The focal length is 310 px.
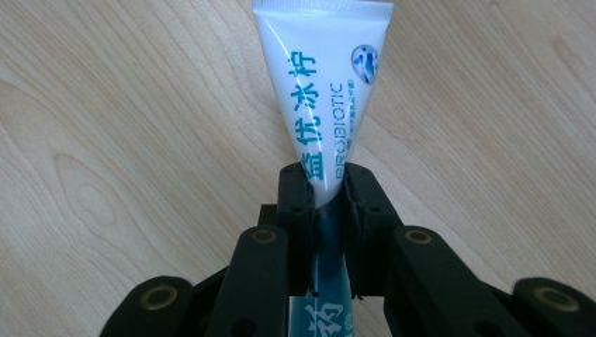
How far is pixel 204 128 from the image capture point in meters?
0.150

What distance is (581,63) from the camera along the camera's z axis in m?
0.151

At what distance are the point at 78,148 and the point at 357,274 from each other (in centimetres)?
14.7

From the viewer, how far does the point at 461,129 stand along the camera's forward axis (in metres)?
0.150

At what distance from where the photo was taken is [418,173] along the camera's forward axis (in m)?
0.149

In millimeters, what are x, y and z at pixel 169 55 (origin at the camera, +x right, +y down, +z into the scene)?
(-64, -56, 152)

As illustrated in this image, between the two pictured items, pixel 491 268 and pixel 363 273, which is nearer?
pixel 363 273

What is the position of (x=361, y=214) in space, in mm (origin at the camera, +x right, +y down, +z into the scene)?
(16, 11, 77)

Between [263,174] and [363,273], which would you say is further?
[263,174]

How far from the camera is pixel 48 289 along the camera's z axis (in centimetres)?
14.5

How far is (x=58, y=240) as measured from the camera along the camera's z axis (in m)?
0.146

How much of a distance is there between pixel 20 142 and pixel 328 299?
16.5 centimetres

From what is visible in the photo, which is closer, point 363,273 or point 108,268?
point 363,273

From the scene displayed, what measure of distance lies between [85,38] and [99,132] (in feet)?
0.159

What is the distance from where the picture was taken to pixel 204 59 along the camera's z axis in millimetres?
152

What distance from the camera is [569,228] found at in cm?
14.7

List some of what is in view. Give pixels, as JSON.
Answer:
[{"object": "toothpaste tube", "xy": [318, 106]}]

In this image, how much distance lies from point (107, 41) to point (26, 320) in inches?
5.52
